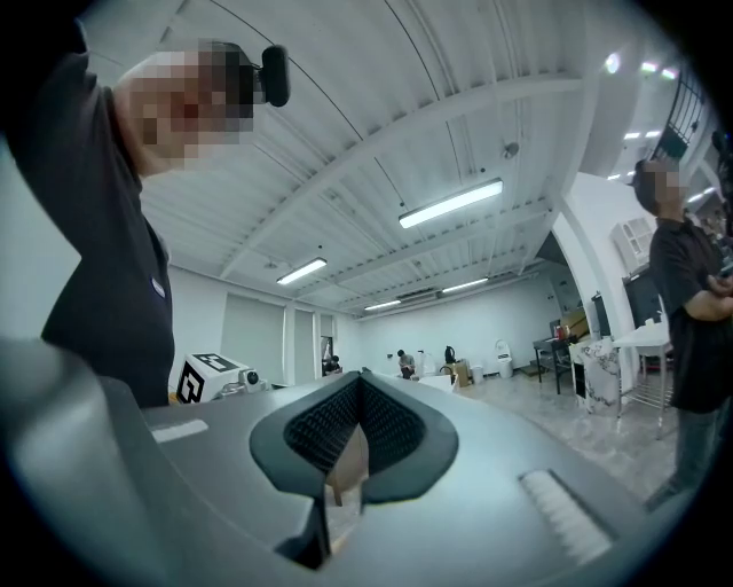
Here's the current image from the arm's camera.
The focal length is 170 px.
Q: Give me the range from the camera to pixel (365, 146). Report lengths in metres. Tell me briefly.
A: 1.2 m, roughly.
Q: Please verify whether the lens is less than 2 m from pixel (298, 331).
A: No
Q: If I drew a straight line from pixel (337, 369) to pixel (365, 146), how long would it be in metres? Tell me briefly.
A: 5.0 m or so.
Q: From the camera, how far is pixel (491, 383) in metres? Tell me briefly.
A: Looks like 3.3 m.
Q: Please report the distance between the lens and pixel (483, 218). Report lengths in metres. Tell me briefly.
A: Close to 2.2 m.
